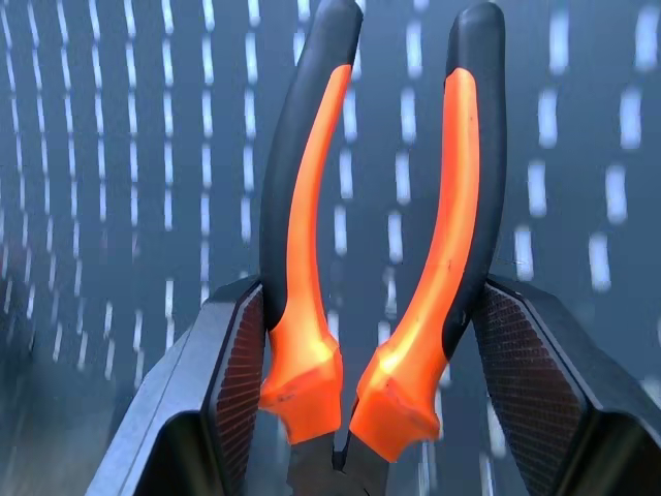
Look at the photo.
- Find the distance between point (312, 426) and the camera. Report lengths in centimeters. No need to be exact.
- ~9 centimeters
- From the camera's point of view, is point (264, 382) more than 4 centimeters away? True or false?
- true
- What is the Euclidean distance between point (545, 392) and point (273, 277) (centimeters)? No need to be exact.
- ~5 centimeters
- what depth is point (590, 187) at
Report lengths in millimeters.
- ~124 millimeters
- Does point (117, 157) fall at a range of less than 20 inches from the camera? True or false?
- true
